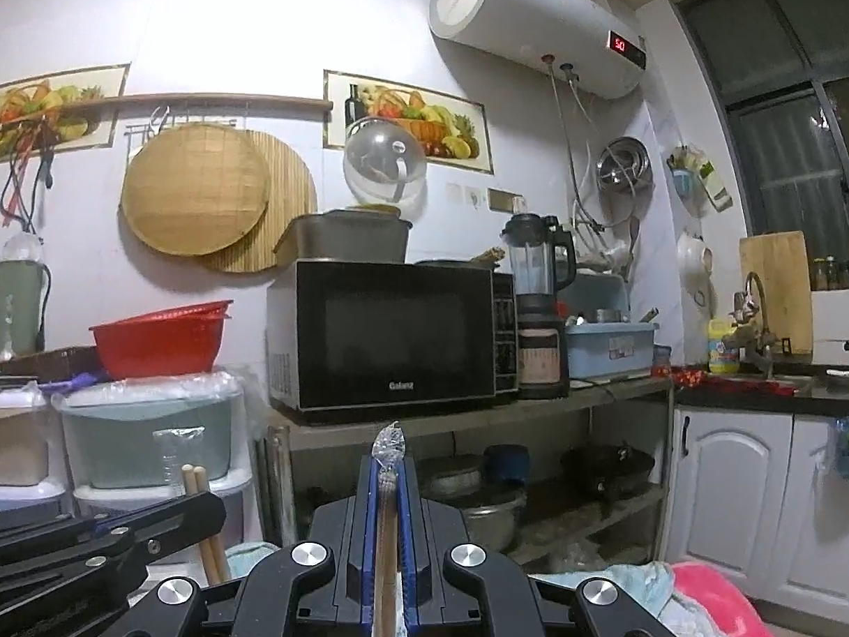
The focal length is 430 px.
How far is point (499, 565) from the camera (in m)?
0.07
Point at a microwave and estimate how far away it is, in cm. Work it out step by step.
Position in the image: (356, 336)
Opposite edges: (392, 264), (392, 408)
Span in the image = 408 - 264 = 144 px
True span ≈ 25.8 cm
Distance = focal length · true span / span in the image = 430 · 25.8 / 144 = 77.0 cm
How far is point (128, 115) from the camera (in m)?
0.85
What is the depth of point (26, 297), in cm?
73.6
